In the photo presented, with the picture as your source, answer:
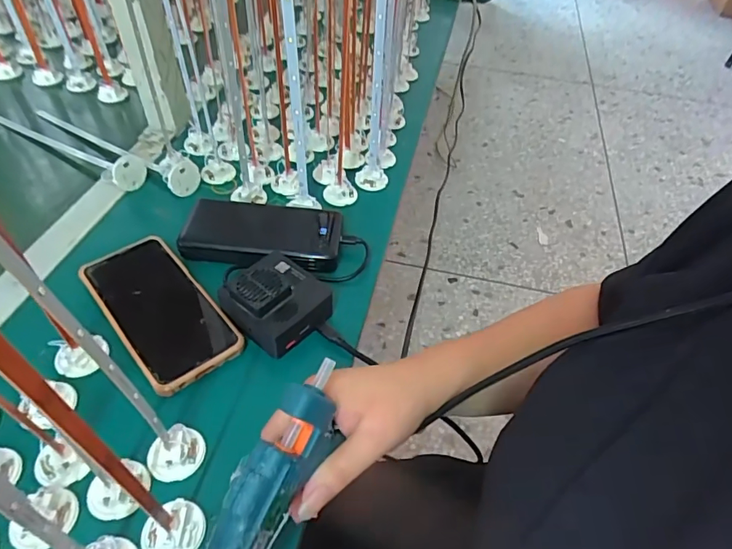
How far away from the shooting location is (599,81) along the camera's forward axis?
227.9 centimetres

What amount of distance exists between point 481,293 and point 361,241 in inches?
38.75

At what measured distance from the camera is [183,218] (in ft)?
1.759

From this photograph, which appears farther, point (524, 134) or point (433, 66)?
point (524, 134)

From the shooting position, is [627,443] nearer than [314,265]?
Yes

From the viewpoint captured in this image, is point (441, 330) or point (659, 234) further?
point (659, 234)

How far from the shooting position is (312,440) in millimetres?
294

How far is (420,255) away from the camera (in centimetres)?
153.7

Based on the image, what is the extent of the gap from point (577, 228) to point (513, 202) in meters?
0.234

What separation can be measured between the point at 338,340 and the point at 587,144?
1.935m

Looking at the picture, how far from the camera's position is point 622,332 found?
240mm

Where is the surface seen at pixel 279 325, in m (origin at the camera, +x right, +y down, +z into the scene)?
(-0.072, 0.043, 0.407)

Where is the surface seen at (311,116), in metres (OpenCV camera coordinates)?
(-0.075, -0.217, 0.675)

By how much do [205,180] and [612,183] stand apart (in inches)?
65.34

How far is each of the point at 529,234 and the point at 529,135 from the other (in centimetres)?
63.1

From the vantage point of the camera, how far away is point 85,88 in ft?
2.290

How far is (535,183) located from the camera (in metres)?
1.798

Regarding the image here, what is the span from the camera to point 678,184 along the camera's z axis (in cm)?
181.4

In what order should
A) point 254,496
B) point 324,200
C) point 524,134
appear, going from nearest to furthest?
point 254,496
point 324,200
point 524,134

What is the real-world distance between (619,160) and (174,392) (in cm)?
197.7

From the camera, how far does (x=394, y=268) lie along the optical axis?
4.831 ft

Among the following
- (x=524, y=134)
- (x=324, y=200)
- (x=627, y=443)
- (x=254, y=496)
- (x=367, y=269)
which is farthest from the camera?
(x=524, y=134)

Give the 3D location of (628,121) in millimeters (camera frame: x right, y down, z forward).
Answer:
(1156, -674, 2112)
